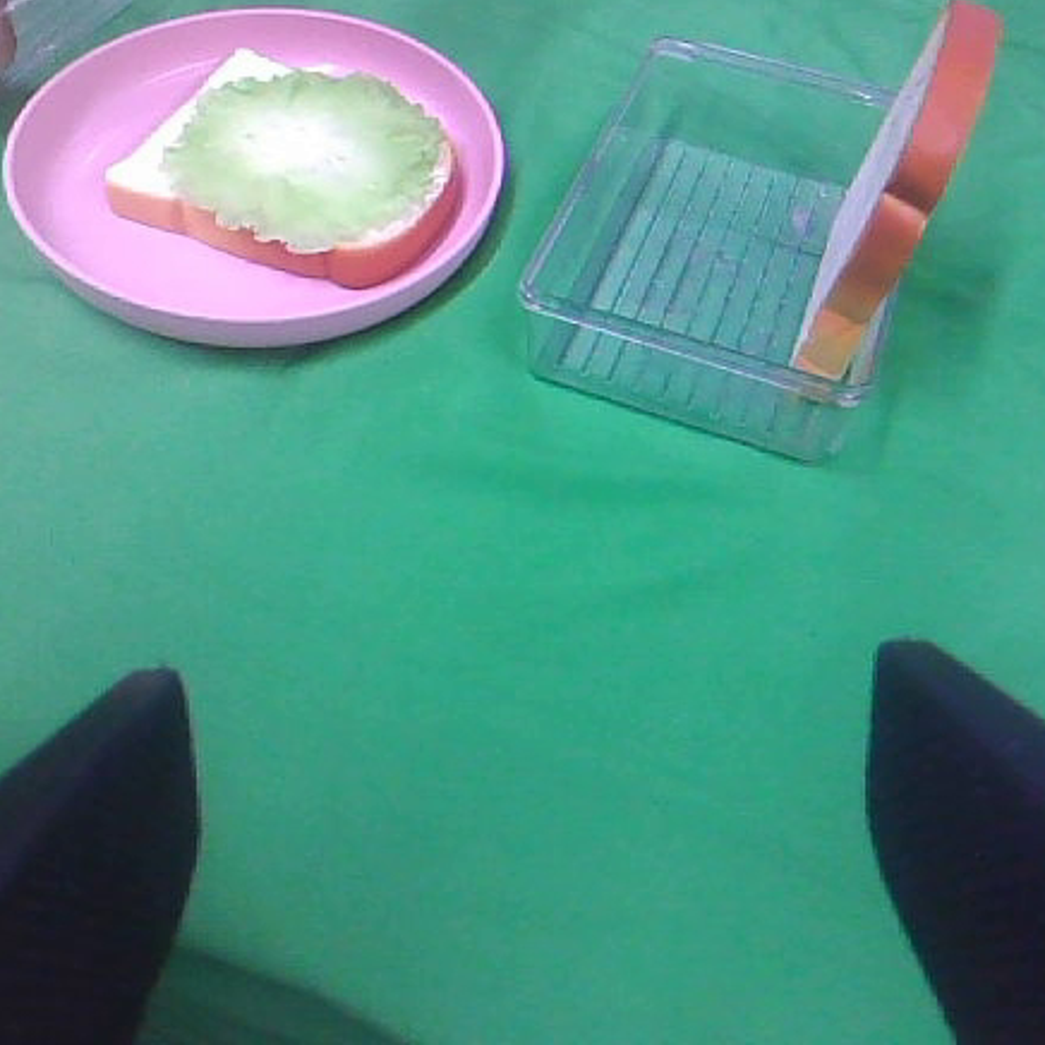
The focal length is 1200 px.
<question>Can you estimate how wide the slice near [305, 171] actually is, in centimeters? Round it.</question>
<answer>~13 cm.</answer>
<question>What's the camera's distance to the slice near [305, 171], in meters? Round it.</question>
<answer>~0.50 m.</answer>
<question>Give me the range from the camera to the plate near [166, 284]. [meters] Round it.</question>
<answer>~0.49 m.</answer>
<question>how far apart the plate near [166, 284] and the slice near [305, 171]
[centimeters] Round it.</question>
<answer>~7 cm.</answer>
